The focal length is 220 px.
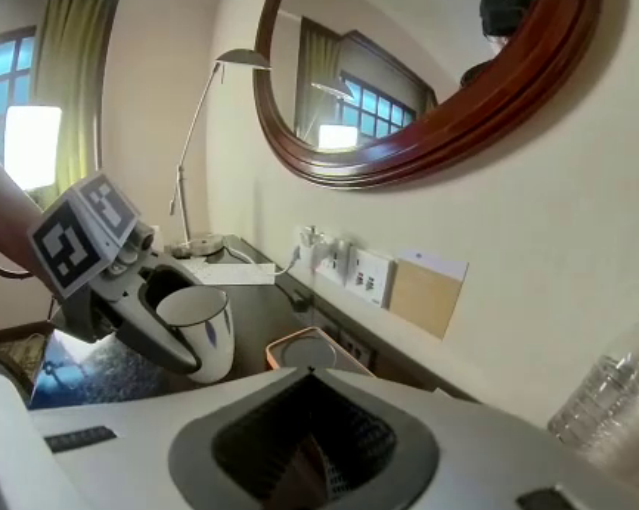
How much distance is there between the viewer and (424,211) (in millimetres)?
284

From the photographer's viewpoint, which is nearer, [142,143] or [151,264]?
[151,264]

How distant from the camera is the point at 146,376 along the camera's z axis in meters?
0.25

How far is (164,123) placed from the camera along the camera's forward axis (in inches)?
37.97

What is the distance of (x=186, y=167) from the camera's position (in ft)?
3.69

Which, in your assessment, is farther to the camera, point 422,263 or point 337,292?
point 337,292

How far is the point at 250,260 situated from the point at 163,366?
1.581ft

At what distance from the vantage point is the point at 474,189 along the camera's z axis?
22.7cm

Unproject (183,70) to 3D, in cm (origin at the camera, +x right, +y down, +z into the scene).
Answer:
(-75.2, -103.3, 90.8)

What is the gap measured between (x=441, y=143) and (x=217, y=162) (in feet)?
3.51

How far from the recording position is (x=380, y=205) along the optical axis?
0.34 m

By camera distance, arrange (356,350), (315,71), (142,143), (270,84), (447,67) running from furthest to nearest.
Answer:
(142,143) > (270,84) > (315,71) > (356,350) > (447,67)

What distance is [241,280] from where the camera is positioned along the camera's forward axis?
52.6 centimetres

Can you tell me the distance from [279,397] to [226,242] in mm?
781

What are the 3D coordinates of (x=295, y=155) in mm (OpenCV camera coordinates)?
(-50, -213, 449)

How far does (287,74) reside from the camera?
466 millimetres

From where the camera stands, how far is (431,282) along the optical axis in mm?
292

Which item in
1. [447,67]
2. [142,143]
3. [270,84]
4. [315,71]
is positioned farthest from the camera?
[142,143]

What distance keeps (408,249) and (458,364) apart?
0.599 feet

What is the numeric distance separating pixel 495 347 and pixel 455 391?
9.6cm

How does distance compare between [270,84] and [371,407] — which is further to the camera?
[270,84]

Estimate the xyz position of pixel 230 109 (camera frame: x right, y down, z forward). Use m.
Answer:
(-0.369, -0.610, 0.799)

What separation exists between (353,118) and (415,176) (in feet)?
0.51
